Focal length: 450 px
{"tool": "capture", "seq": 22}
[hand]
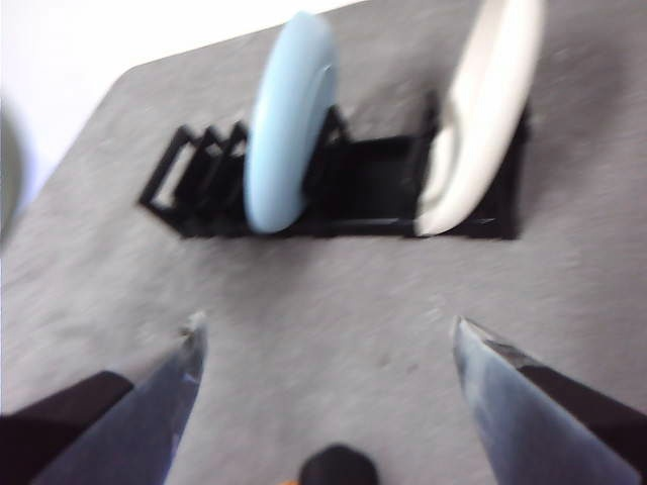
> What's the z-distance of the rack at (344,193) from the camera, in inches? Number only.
18.8
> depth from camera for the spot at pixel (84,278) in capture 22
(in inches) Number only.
24.6
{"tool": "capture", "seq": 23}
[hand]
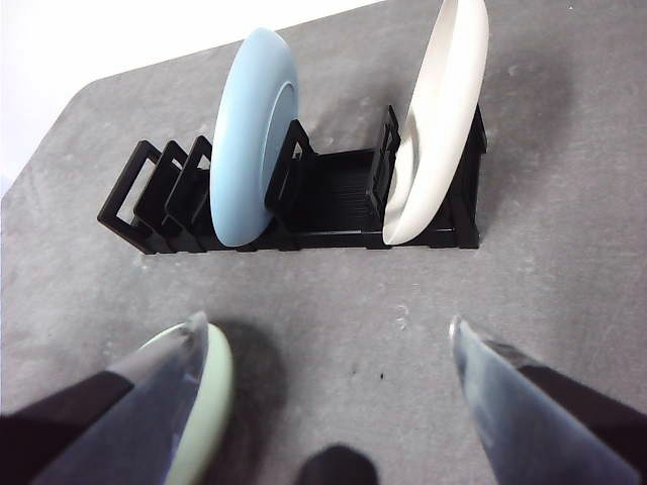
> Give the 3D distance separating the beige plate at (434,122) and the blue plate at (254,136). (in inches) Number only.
5.4
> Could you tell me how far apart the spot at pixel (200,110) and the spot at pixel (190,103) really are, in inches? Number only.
1.5
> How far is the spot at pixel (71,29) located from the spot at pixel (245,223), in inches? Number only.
27.3
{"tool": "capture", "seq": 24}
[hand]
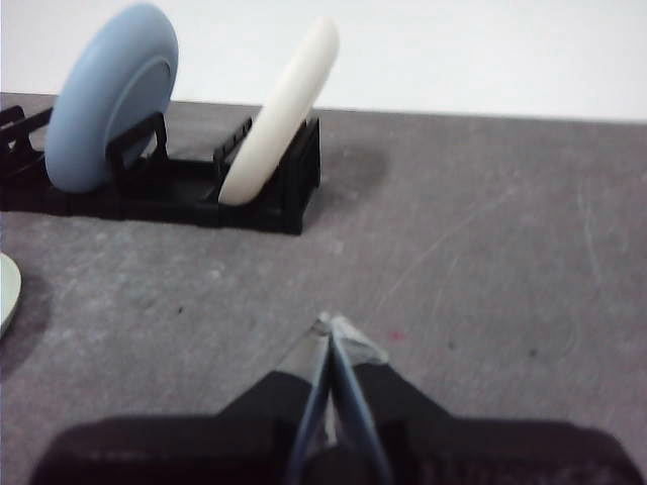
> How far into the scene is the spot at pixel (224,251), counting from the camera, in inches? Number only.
15.9
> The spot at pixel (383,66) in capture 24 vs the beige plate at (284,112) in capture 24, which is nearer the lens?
beige plate at (284,112) in capture 24
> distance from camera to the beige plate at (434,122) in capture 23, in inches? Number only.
10.5
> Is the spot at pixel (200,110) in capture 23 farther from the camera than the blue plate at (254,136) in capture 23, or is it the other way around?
spot at pixel (200,110) in capture 23
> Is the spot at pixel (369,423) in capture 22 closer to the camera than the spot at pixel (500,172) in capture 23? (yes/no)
Yes.
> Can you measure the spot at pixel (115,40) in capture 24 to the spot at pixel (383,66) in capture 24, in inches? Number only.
17.8
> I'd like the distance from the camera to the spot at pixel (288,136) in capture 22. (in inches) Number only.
13.4
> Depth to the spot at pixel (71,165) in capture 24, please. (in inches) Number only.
15.4
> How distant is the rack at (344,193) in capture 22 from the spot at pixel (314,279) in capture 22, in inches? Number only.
3.9
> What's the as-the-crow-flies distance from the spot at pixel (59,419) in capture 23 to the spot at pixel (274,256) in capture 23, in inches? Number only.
15.8
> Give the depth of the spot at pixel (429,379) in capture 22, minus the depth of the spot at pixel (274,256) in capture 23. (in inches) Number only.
-5.0
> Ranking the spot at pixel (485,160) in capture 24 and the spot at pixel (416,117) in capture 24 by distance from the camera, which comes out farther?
spot at pixel (416,117) in capture 24
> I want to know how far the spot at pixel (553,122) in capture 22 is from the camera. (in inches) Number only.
16.4
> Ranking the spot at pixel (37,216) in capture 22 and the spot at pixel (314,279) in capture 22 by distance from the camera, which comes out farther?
spot at pixel (37,216) in capture 22
